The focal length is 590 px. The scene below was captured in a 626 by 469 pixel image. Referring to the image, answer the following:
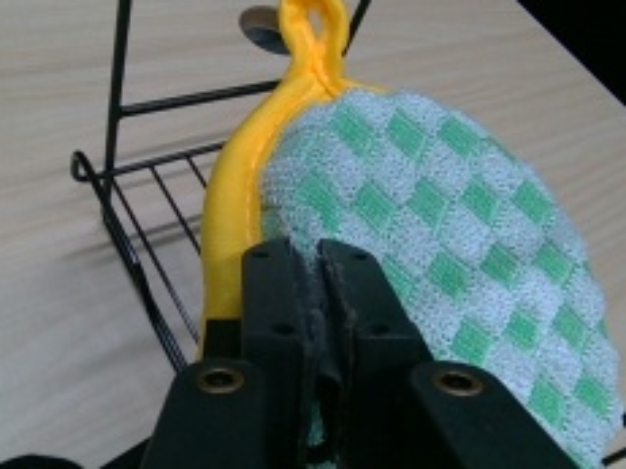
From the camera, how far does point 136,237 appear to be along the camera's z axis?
26.3 cm

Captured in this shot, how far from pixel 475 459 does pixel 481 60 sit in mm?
429

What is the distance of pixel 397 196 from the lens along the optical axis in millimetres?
144

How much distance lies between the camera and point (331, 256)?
111 millimetres

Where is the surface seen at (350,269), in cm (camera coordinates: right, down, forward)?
(0.6, 0.6, 10.2)

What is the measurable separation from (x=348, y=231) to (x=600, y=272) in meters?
0.28

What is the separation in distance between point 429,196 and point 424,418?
8.7 centimetres

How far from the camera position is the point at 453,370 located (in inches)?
3.03

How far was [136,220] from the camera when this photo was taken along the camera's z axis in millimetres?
260

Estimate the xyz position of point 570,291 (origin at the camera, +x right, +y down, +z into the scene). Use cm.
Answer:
(6.5, 1.5, 15.6)

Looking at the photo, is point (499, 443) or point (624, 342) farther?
point (624, 342)

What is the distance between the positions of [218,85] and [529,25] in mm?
298

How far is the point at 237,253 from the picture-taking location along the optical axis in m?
0.12

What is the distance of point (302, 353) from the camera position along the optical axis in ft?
0.26

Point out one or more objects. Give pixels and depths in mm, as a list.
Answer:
- checked cloth (440, 237): 144 mm

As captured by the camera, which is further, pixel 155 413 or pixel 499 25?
pixel 499 25

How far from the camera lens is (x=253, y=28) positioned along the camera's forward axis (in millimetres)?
382
